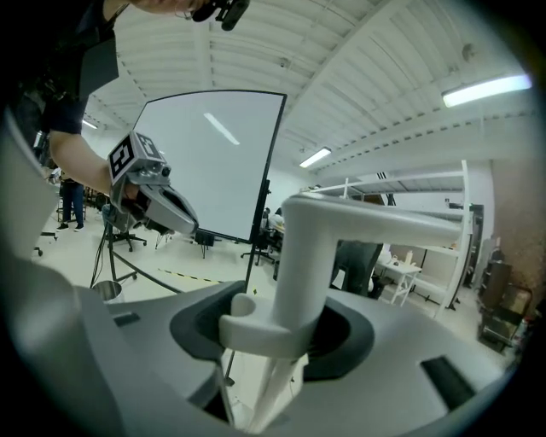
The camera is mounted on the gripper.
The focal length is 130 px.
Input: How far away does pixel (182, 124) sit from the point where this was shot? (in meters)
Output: 0.620 m
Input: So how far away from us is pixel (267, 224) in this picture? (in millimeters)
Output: 3155 mm
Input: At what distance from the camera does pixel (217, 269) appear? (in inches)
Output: 71.7 in
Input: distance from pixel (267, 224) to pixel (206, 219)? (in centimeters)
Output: 254.5 cm
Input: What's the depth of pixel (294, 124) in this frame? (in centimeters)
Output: 237.4 cm
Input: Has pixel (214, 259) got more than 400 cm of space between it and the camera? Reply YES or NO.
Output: NO
